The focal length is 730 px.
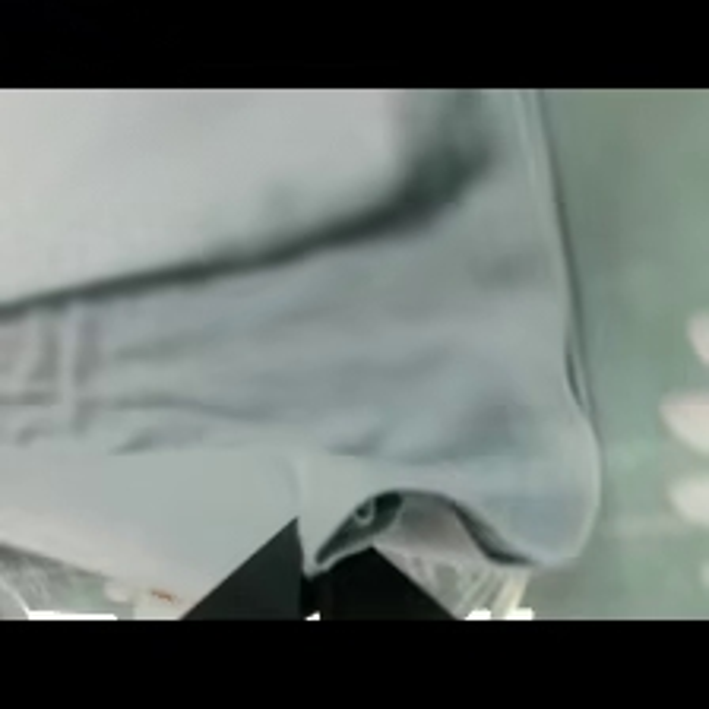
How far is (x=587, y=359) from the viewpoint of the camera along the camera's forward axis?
0.20m

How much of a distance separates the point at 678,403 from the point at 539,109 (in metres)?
0.08

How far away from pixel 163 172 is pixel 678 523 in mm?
202

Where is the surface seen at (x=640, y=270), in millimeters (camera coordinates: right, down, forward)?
(82, -30, 178)

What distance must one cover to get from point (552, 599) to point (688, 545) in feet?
0.16

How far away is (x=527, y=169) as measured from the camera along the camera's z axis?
0.611 ft

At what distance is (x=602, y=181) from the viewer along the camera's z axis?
0.18m

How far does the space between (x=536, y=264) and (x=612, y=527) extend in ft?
0.26

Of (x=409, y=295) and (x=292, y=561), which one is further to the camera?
(x=409, y=295)

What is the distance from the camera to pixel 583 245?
0.18m

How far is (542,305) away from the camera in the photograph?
19.8 centimetres

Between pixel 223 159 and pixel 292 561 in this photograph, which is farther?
pixel 223 159

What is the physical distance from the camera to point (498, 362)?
21.4cm

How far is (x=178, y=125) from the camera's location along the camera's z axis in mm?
250

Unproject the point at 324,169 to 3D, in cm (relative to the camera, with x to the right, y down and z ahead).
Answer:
(0.5, -6.9, 22.2)

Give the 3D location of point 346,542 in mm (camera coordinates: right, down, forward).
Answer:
(9, 36, 174)

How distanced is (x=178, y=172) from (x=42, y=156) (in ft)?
0.26

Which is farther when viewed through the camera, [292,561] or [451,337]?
[451,337]

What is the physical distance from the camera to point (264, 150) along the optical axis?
0.23 meters

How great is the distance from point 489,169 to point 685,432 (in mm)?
85

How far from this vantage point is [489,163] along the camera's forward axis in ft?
0.63
